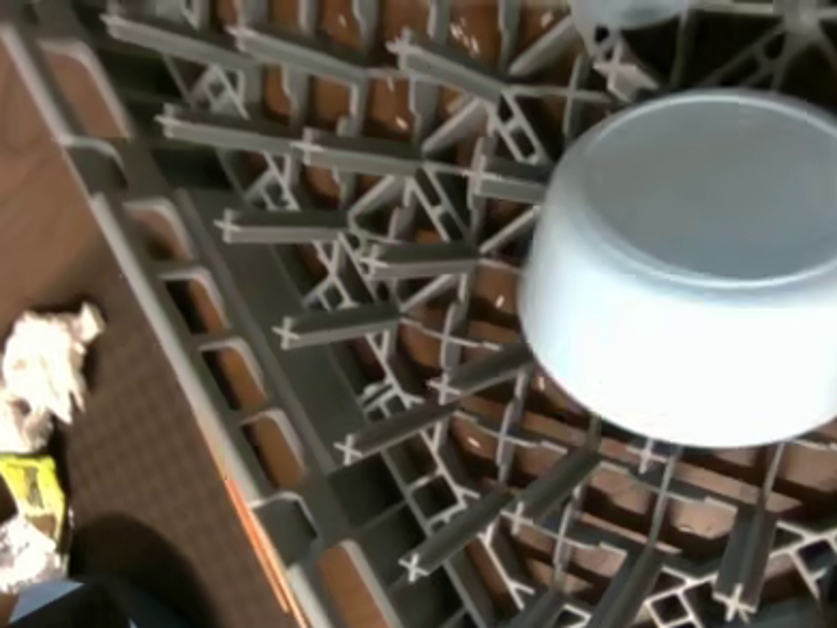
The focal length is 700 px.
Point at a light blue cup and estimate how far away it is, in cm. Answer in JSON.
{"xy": [718, 271], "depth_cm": 18.1}
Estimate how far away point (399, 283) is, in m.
0.342
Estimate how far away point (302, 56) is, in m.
0.305
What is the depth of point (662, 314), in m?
0.184
